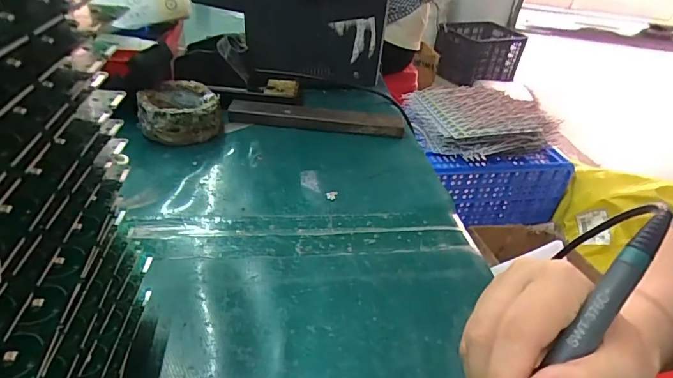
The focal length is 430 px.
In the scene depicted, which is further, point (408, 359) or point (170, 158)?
point (170, 158)

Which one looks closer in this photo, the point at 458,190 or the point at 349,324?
the point at 349,324

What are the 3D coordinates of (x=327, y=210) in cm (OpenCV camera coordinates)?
(-0.8, 1.9, 38.9)

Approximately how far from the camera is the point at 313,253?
1.129ft

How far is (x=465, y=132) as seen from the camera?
3.538 ft

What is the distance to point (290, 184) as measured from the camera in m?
0.415

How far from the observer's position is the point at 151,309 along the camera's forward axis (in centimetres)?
28.6

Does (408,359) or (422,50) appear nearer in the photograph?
(408,359)

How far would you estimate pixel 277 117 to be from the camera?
0.502m

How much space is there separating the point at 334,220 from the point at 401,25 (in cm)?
109.2

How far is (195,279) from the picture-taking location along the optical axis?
30.9cm

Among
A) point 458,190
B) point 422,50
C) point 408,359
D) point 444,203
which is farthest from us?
point 422,50

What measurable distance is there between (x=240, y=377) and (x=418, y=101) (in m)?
1.071

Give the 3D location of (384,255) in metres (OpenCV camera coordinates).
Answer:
(0.039, 0.054, 0.349)

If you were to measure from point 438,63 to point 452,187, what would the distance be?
4.805ft

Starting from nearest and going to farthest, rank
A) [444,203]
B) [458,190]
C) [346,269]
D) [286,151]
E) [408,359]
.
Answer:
[408,359]
[346,269]
[444,203]
[286,151]
[458,190]

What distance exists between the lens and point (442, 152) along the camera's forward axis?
1.117m

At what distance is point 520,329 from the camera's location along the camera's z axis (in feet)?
0.587

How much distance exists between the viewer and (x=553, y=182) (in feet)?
3.922

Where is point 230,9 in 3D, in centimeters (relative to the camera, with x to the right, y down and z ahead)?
(-12.3, -21.0, 50.0)

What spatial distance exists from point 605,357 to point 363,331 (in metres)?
0.149

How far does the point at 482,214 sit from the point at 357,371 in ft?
3.286

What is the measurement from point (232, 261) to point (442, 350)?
0.539ft
